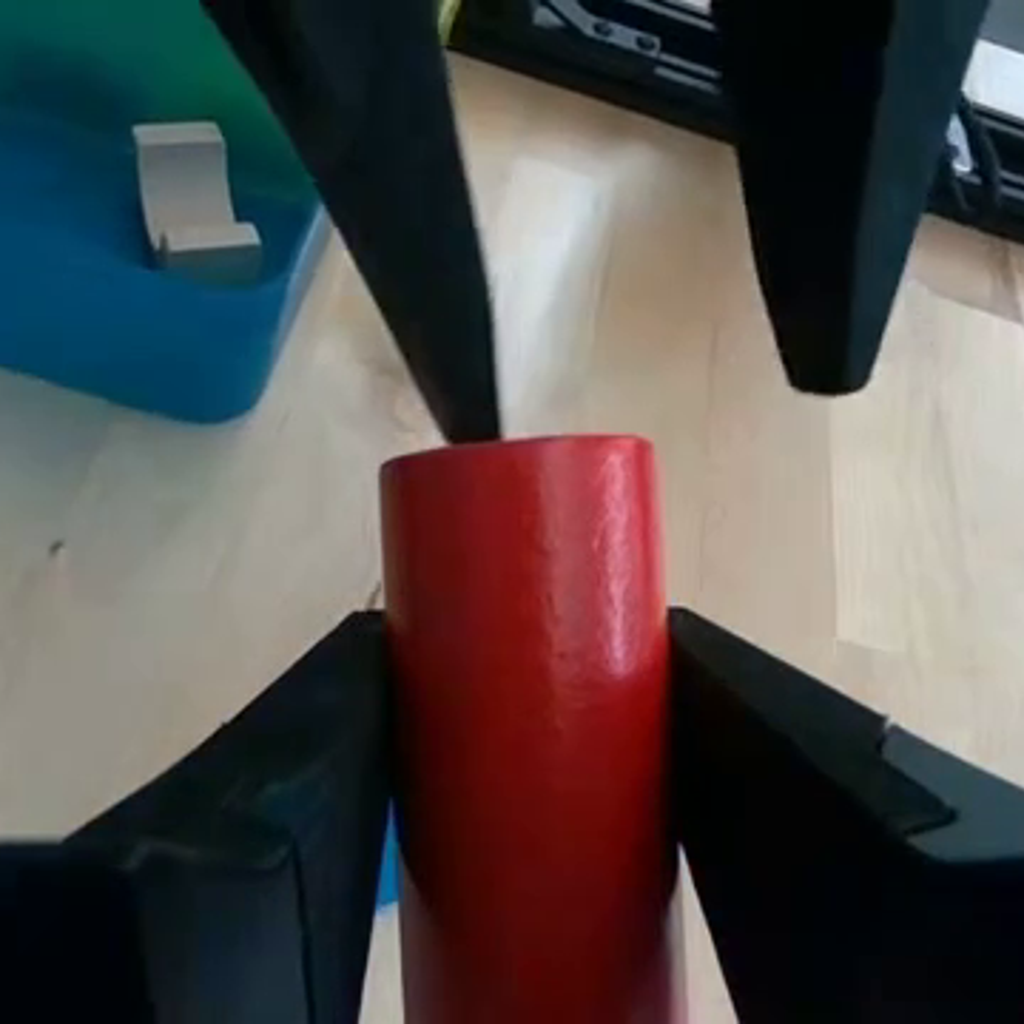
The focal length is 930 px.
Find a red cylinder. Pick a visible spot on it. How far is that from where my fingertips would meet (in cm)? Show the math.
Where the fingertips would meet: pixel (513, 671), depth ≈ 10.9 cm
Red cylinder: pixel (524, 598), depth ≈ 8.6 cm
Ahead = object depth − fingertip depth = 8.6 − 10.9 = -2.3 cm
Right of the fingertips ≈ -0.1 cm
Down from the fingertips ≈ -1.1 cm
Distance = √(ahead² + right² + down²) = √((-2.3)² + (-0.1)² + (-1.1)²) = 2.6 cm
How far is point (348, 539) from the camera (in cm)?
27.7
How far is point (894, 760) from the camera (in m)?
0.069
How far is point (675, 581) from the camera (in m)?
0.295
